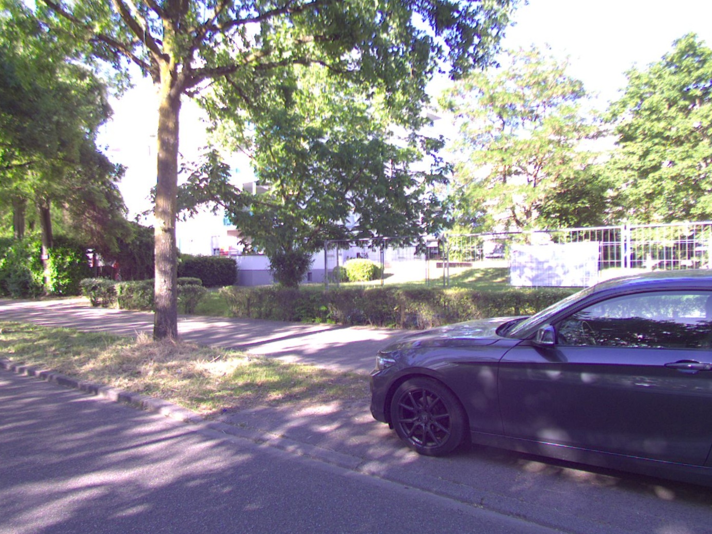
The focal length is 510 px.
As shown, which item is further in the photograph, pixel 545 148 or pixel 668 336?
pixel 545 148

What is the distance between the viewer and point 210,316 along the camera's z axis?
1538cm

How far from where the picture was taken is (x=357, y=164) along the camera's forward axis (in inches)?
569

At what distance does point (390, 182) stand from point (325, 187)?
3.51m

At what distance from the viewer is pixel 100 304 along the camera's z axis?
19.2m

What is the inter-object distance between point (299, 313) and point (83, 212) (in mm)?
13808

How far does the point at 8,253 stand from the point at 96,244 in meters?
5.35

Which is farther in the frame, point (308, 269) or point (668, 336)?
point (308, 269)

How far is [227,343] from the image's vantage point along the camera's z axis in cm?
1000

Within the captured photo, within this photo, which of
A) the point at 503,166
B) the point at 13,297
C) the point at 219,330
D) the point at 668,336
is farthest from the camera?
the point at 503,166

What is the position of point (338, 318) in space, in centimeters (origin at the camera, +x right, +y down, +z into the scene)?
(-46, 122, 1262)

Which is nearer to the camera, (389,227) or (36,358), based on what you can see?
(36,358)

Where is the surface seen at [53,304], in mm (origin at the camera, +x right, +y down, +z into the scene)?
(-12835, 1555, 20852)

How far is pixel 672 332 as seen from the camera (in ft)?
15.3

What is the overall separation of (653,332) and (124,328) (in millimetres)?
11841

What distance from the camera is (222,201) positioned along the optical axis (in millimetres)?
18819

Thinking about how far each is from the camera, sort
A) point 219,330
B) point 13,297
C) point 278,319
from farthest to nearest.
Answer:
point 13,297 > point 278,319 > point 219,330

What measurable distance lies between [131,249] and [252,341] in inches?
680

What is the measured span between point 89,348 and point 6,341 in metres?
2.84

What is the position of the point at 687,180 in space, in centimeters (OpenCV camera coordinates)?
(1383, -352, 2285)

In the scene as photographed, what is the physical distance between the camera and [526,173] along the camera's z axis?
28467mm

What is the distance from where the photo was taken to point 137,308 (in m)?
17.4

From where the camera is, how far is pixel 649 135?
23325mm
